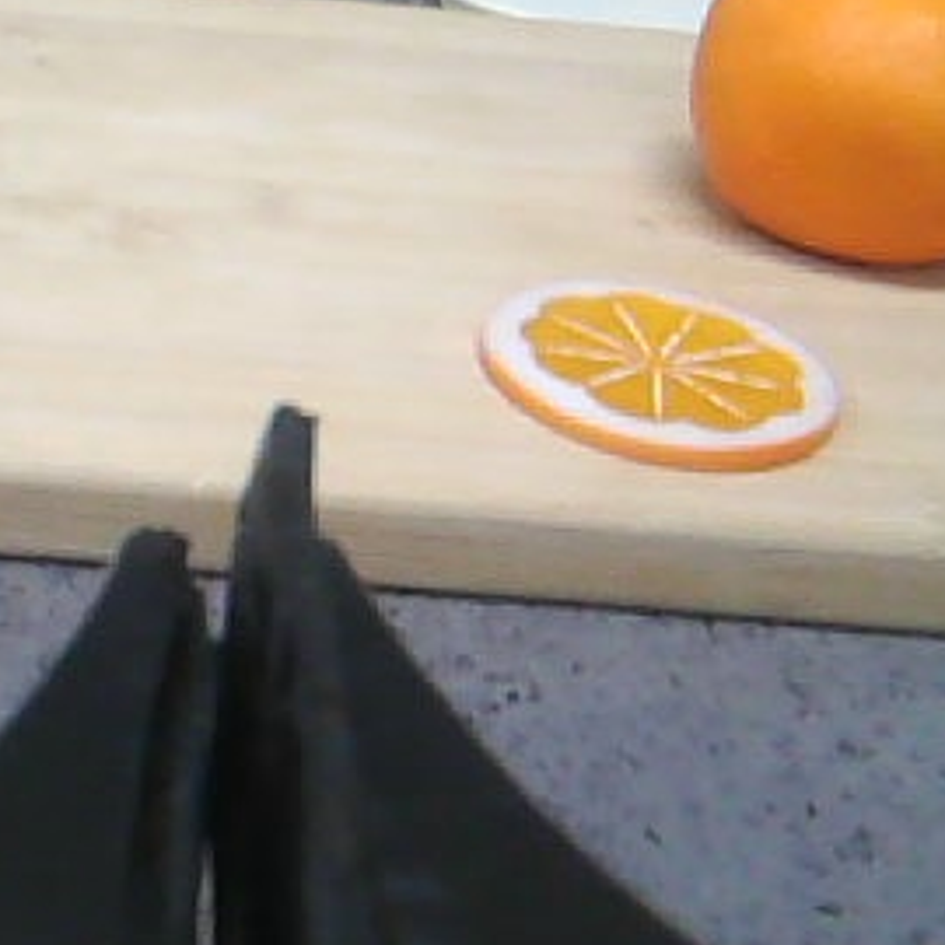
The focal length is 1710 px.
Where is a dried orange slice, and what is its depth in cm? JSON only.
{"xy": [645, 372], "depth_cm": 28.3}
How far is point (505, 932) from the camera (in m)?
0.07
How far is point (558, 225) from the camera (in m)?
0.35
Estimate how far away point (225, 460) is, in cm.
25.8
